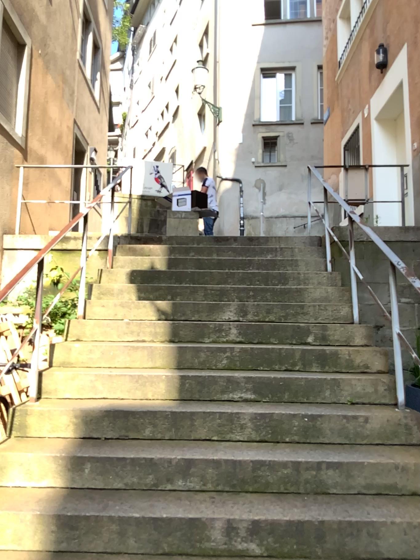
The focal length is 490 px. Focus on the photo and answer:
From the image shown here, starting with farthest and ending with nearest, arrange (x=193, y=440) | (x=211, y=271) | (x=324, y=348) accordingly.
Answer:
1. (x=211, y=271)
2. (x=324, y=348)
3. (x=193, y=440)

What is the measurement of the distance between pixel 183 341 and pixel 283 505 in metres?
1.55

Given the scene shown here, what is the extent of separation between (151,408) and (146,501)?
72cm

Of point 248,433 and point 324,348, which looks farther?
point 324,348

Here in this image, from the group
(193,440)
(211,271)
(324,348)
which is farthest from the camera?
(211,271)

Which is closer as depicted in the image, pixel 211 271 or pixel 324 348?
pixel 324 348

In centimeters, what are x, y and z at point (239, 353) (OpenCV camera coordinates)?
(21, 51, 346)

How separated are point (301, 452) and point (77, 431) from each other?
4.12 feet

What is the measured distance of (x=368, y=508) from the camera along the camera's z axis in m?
2.28

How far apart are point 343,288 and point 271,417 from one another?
2.01 m

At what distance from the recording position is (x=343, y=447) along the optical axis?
8.77 feet

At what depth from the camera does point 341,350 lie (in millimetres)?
3505

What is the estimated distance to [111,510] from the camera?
2216 mm

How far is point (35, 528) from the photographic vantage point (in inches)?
85.7

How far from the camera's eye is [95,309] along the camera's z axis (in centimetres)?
415

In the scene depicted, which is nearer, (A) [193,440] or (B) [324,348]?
(A) [193,440]

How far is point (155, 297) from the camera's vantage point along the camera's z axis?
434cm

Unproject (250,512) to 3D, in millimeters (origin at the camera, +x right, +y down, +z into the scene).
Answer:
(183, 1042, 2213)

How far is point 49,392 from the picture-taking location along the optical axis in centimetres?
311

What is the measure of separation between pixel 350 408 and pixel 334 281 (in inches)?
76.8

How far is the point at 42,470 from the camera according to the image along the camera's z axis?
2516 mm

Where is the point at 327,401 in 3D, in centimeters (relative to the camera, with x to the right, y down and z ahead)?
(72, 75, 302)

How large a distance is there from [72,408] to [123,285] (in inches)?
71.1
